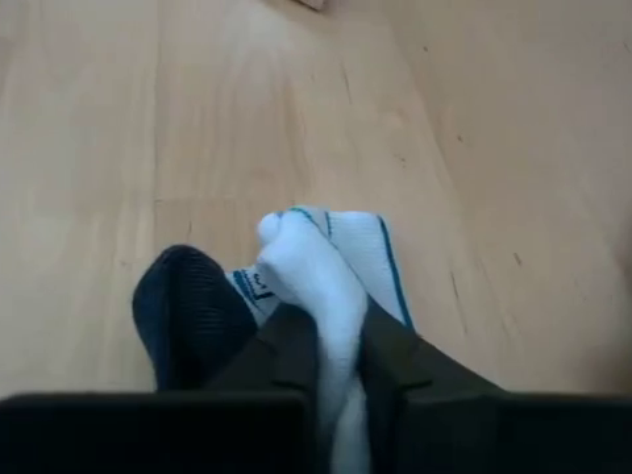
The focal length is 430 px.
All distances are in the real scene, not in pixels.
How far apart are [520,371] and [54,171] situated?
14.9 cm

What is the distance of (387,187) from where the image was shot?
147 mm

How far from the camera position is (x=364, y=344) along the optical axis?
8.0 centimetres

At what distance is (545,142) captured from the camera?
0.565 feet

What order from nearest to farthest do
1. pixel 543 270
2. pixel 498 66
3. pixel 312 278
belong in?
pixel 312 278
pixel 543 270
pixel 498 66

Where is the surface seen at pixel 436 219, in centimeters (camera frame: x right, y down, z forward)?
(3.9, -0.6, 14.2)

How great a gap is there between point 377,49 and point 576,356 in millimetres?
135

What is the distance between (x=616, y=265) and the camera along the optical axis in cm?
14.4

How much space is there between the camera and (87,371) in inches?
4.08

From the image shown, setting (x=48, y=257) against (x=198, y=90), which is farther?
(x=198, y=90)

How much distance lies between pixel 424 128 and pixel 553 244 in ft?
0.198

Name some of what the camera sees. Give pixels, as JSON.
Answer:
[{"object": "white sock", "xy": [312, 269]}]

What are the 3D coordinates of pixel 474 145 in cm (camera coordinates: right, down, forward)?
(5.9, -3.4, 16.4)

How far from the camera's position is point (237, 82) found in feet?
0.520

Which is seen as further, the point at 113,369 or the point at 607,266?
the point at 607,266

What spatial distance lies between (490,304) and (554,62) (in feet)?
0.448

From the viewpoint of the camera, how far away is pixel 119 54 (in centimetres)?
15.5

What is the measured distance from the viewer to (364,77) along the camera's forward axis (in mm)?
172
